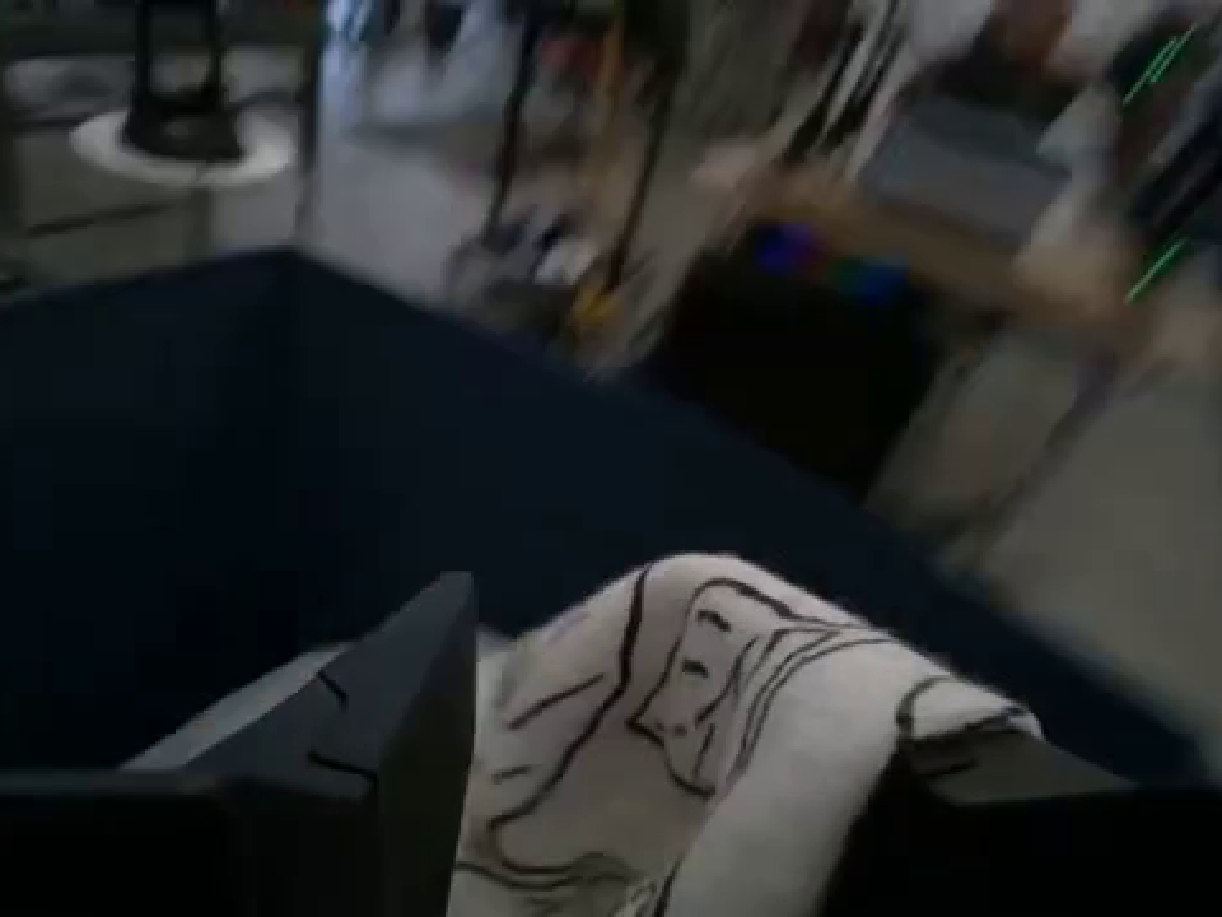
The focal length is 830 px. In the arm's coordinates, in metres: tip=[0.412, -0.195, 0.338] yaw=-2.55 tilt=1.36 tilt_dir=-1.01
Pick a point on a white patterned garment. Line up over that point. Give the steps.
White patterned garment: at (706, 701)
Going straight down, the gripper lands at: (584, 604)
Error right in the picture ≈ 0.013 m
Error up in the picture ≈ -0.016 m
Picture right, in the arm's axes = (cos(yaw), sin(yaw)) = (cos(-2.55), sin(-2.55)) = (-0.830, -0.558)
Picture up, in the arm's axes = (-sin(yaw), cos(yaw)) = (0.558, -0.830)
Move = error right * picture right + error up * picture up = 0.013 * (-0.830, -0.558) + (-0.016) * (0.558, -0.830) = (-0.020, 0.006) m
Target = tip + move = (0.412, -0.195) + (-0.020, 0.006) = (0.392, -0.189) m
Length of the move = sqrt((-0.020)^2 + 0.006^2) = 0.021 m
Lined up already (within 0.02 m)? 0.021 >= 0.02, so no
